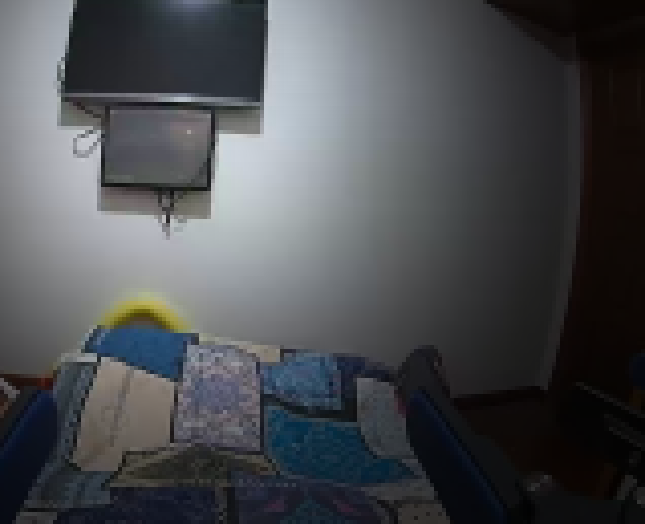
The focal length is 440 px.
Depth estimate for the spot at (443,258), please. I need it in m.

about 1.94 m

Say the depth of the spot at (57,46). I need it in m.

about 1.30 m

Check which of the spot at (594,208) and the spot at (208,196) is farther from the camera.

the spot at (594,208)

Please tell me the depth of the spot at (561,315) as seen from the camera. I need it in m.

about 2.17 m

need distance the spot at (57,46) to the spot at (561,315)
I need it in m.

about 2.72 m

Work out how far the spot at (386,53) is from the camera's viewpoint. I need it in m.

about 1.71 m

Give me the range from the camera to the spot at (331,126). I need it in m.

about 1.68 m

